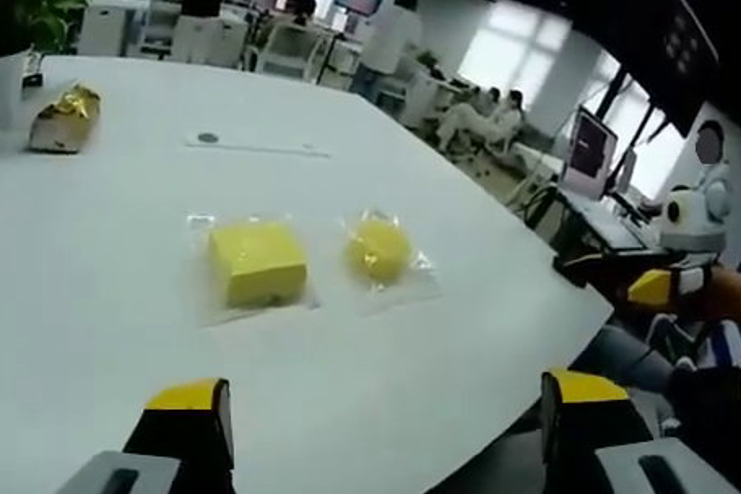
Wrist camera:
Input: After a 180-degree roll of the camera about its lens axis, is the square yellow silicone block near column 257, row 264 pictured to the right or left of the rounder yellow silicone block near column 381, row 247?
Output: Right.
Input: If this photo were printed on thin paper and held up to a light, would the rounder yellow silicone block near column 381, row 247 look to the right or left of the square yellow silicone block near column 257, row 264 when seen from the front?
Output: Right.
